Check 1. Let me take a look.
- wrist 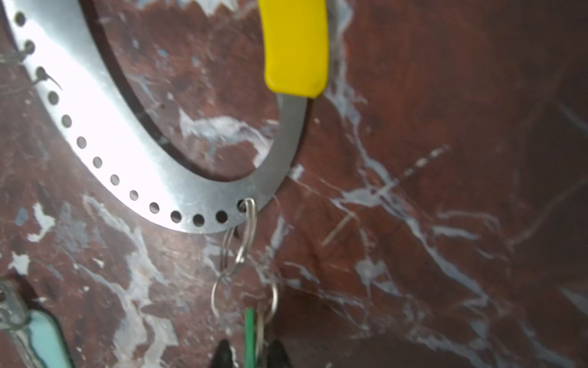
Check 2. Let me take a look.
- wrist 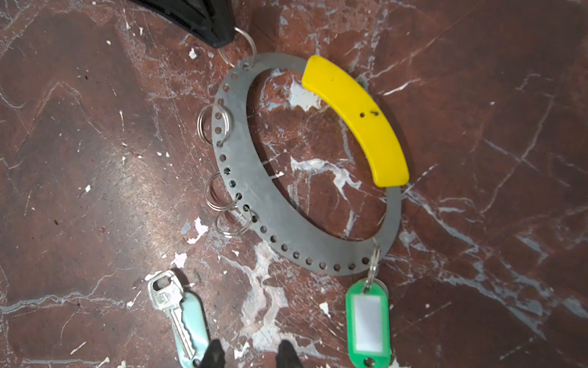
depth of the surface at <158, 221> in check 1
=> Maybe 9.1 cm.
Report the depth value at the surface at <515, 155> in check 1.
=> It's 8.8 cm away.
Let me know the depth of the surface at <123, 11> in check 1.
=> Looks like 8.1 cm.
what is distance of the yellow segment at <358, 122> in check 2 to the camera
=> Around 16.6 cm.
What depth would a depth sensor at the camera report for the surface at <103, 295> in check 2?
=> Somewhere near 17.2 cm.
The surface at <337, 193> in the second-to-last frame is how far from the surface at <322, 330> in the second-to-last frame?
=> Estimated: 4.7 cm.
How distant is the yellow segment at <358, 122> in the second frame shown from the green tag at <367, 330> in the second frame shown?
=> 10.8 cm or so.
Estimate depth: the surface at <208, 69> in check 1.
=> Depth: 8.4 cm.
